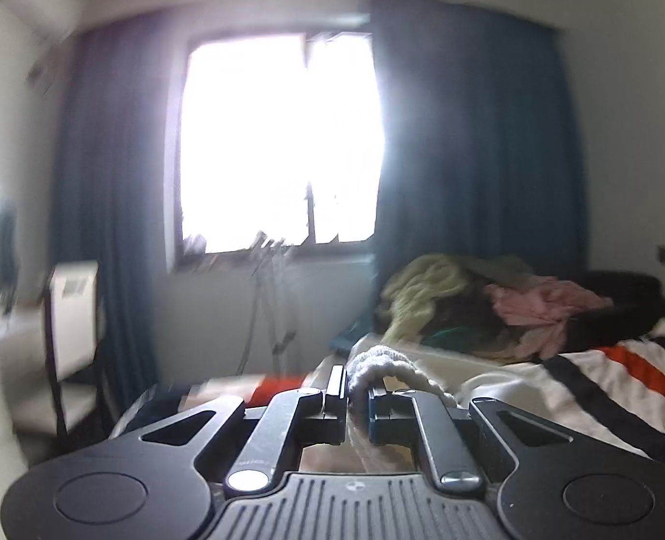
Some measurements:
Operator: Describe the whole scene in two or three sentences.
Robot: A dark gripper holds a pale, rope-like item in front of a bed with striped bedding. Behind it, blue curtains hang on either side of a bright window, with a pile of clothes or fabric at the right. A chair with a white back stands at the left.
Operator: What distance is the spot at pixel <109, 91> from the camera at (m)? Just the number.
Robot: 1.67
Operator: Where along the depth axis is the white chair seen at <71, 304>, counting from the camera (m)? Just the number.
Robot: 1.13
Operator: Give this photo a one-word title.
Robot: Bedroom
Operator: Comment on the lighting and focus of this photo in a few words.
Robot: Strongly backlit, hazy and somewhat blurry.
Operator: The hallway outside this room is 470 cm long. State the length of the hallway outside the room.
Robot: The hallway is 470 cm long.
